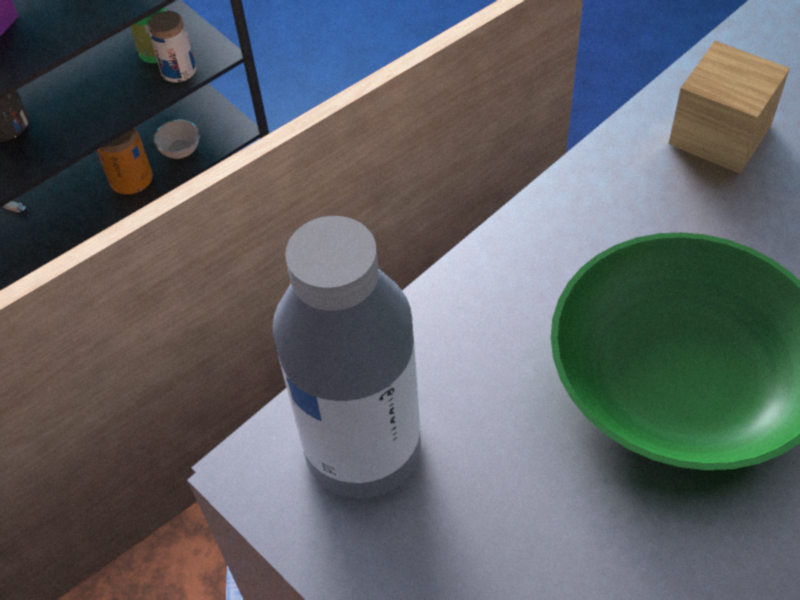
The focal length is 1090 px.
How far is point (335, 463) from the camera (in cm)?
43.0
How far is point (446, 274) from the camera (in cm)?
51.9
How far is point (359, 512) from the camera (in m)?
0.450
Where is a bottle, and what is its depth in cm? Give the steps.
Pixel: (348, 360)
Edge pixels: (283, 372), (413, 341)
Span in pixels = √((413 − 283)² + (372 − 341)²) = 134 px
True span ≈ 4.8 cm
Depth = focal length × true span ÷ span in pixels = 1090 × 4.8 ÷ 134 = 39.0 cm
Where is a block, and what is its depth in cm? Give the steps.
Pixel: (727, 106)
Edge pixels: (706, 159), (746, 52)
Span in pixels = √((746 − 706)² + (159 − 52)²) = 114 px
True span ≈ 5.6 cm
Depth = focal length × true span ÷ span in pixels = 1090 × 5.6 ÷ 114 = 53.5 cm
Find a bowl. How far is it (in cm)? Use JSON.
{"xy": [684, 350], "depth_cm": 48.3}
